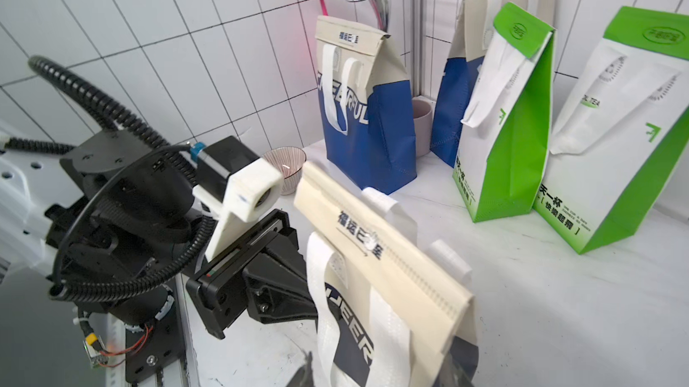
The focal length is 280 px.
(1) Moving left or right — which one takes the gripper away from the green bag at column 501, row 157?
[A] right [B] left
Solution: [B]
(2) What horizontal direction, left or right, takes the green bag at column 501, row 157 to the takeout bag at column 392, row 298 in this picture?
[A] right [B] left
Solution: [B]
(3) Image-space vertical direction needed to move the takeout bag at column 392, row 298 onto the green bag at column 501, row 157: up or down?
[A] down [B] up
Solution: [B]
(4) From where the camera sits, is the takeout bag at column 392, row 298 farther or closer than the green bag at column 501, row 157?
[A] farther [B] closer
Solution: [B]
